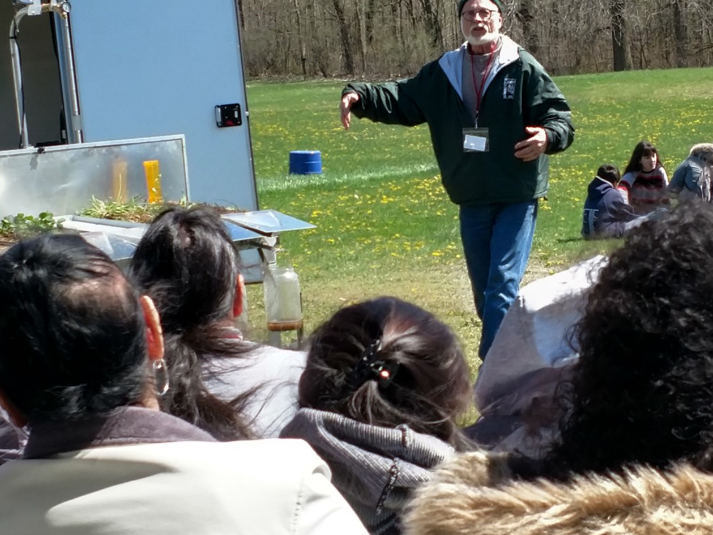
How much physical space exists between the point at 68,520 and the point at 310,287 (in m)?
8.89

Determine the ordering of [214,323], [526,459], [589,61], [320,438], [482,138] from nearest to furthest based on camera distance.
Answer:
[526,459] < [320,438] < [214,323] < [482,138] < [589,61]

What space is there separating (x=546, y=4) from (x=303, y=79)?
904 centimetres

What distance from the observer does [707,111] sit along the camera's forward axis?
2465 cm

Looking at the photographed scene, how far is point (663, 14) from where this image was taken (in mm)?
44705

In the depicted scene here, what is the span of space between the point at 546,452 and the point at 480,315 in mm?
4886

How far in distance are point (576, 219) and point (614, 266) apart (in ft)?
40.1

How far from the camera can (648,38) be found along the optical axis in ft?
147

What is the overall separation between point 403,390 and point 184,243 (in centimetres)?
86

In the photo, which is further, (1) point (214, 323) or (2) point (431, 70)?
(2) point (431, 70)

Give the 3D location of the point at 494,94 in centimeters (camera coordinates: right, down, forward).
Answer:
(67, -84, 624)

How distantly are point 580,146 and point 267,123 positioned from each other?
9679mm

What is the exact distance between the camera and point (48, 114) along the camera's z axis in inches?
517

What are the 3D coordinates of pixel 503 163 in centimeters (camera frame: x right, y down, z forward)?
(71, -50, 621)

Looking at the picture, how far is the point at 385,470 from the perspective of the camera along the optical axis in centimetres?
239

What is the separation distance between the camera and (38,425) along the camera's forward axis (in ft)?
5.70

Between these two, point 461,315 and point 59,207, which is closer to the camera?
point 59,207

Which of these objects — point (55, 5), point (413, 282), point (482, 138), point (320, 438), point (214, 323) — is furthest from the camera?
point (413, 282)

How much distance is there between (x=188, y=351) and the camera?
2901mm

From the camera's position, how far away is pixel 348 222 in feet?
46.6

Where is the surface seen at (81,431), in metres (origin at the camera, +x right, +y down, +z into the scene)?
(-0.35, 0.21, 1.71)

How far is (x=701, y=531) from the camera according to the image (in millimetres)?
1269
